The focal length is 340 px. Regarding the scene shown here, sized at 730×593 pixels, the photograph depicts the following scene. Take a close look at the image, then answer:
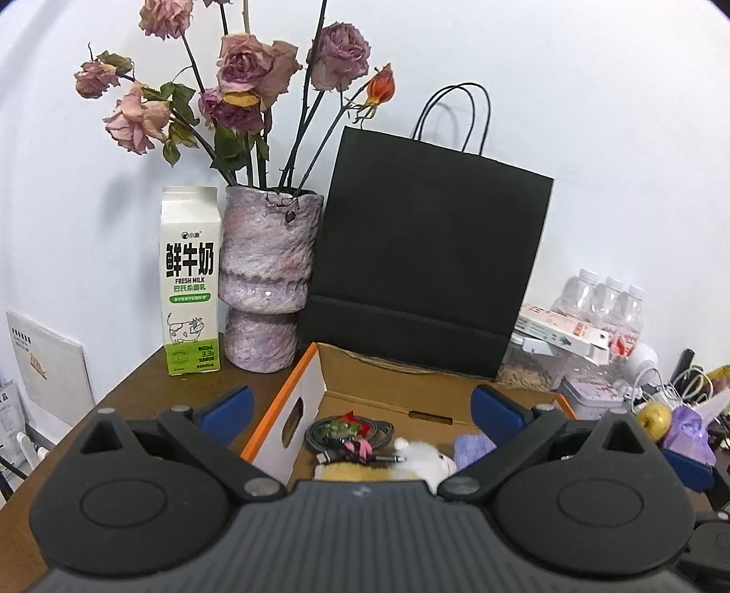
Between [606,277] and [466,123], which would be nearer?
[466,123]

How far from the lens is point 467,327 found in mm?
397

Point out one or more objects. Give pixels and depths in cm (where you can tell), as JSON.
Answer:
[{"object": "purple pouch", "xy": [472, 447], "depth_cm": 31.1}, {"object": "open cardboard box", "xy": [292, 392], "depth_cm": 31.5}, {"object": "milk carton", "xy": [189, 283], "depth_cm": 35.9}, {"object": "coiled cable", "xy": [348, 431]}]

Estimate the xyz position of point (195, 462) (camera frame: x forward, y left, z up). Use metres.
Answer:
(0.068, 0.040, -0.038)

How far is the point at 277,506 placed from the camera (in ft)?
0.17

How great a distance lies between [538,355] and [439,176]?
0.879ft

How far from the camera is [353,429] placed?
304 millimetres

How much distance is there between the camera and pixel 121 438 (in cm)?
6.7

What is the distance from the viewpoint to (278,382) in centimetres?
43.1

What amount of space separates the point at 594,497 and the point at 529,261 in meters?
0.36

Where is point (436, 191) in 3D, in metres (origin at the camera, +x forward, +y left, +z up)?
(0.355, -0.081, 0.125)

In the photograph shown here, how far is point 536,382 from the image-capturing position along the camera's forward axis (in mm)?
424

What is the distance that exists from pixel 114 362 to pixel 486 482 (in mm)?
794

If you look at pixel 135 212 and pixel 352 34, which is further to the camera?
pixel 135 212

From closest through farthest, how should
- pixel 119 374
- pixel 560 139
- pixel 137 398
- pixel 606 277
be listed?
1. pixel 137 398
2. pixel 560 139
3. pixel 606 277
4. pixel 119 374

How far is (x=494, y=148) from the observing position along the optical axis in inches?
17.03

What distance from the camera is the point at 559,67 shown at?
0.37m

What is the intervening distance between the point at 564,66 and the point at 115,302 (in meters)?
0.92
